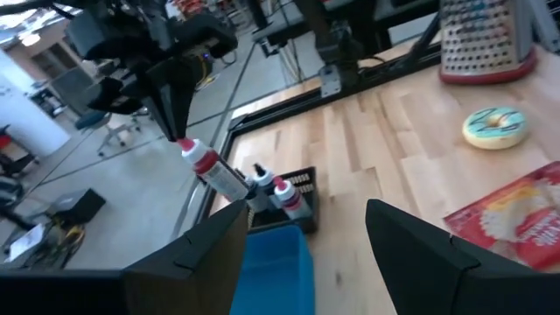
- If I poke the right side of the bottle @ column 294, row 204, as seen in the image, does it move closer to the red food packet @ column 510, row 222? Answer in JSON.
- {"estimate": "no"}
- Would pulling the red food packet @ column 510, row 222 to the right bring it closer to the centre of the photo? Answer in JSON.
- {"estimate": "no"}
